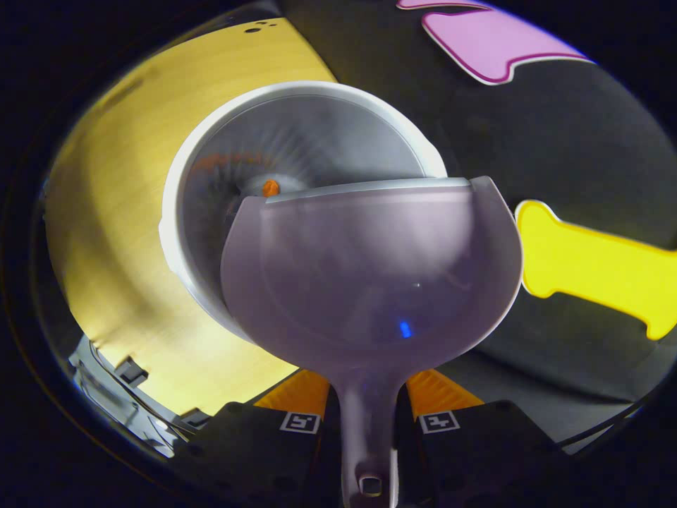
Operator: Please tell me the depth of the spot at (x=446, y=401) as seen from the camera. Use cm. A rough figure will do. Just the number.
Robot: 7
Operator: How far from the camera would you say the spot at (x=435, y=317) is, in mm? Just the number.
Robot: 137
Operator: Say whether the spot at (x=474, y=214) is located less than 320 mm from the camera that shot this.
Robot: Yes
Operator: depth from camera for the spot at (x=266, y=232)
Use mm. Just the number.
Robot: 180
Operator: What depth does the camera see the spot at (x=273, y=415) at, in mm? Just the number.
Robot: 64
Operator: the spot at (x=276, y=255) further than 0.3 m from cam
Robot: No
